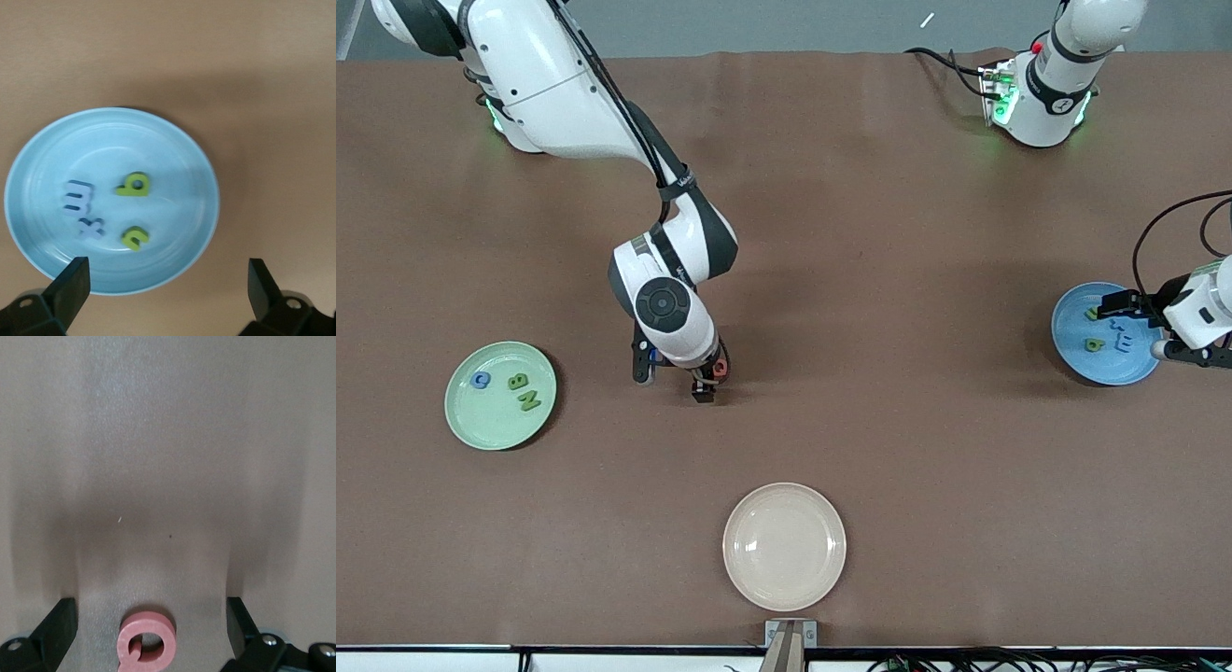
[request] Can you tell how far the sky blue plate at pixel (37,161) is from the camera?
[reply] 25.7 cm
[request] Can you tell how far the surface at (179,19) is from the camera?
[reply] 24.1 cm
[request] Can you tell how far the surface at (260,270) is from the camera?
[reply] 13.0 cm
[request] Can you tell how far the surface at (276,26) is from the camera?
[reply] 25.0 cm
[request] Can you tell how far the surface at (122,76) is from the camera?
[reply] 25.2 cm
